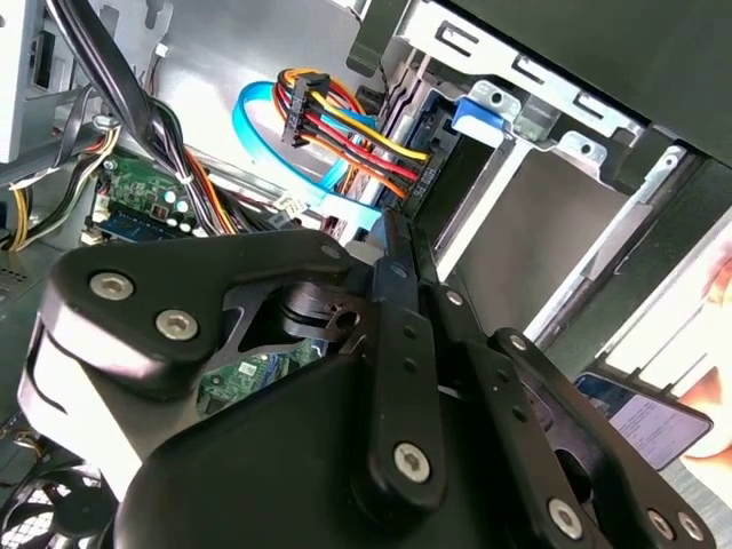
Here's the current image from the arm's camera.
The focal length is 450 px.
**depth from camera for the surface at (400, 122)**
Its depth is about 0.160 meters.

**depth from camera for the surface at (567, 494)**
Its depth is about 0.069 meters.

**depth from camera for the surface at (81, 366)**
Its depth is about 0.069 meters.

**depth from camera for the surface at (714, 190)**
Its depth is about 0.141 meters.

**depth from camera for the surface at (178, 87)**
Its depth is about 0.288 meters.

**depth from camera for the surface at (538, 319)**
Its depth is about 0.172 meters.

